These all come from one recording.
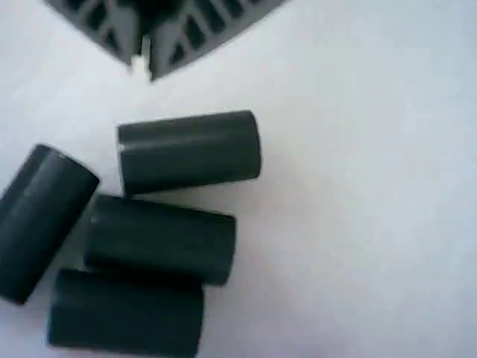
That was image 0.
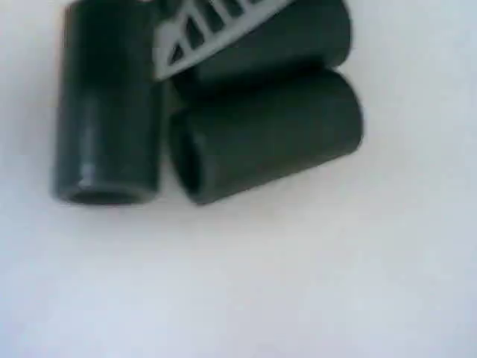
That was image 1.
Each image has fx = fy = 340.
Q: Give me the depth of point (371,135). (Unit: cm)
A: 14.7cm.
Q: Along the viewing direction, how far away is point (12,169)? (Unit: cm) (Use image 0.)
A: 21.0cm.
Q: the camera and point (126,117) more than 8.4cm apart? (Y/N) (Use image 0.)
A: Y.
